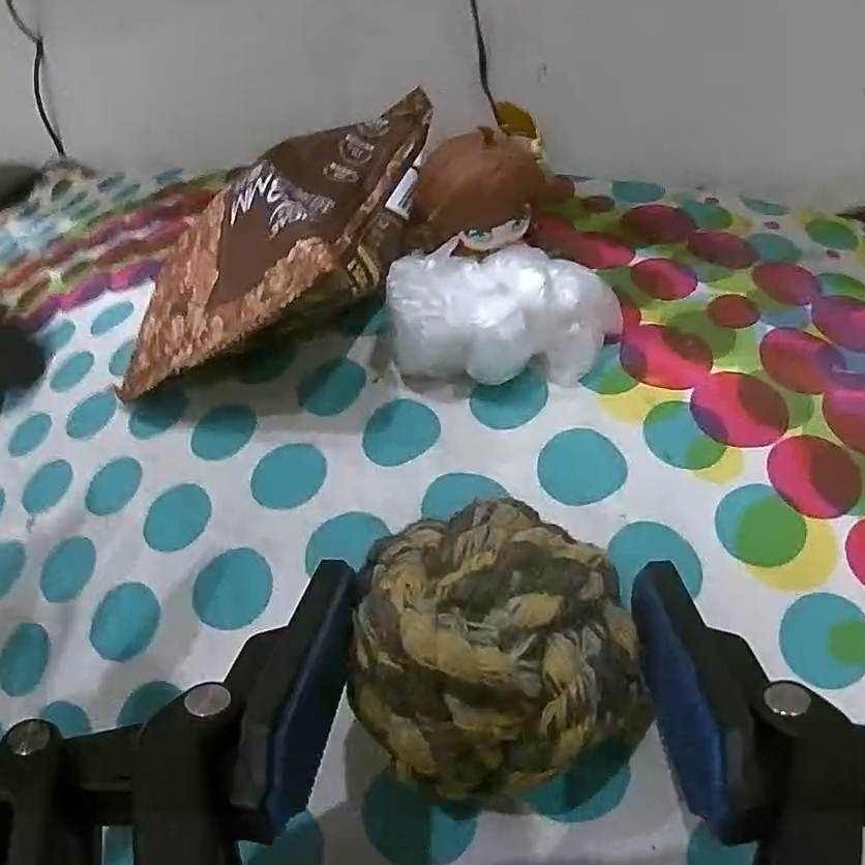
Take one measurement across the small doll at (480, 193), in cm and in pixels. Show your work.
True size ≈ 3.8 cm
Endpoints: (419, 178), (532, 206)
Apparent size = √((532 - 419)² + (206 - 178)²) = 116 px
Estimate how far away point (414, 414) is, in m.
0.191
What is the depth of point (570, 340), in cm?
18.5
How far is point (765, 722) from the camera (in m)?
0.071
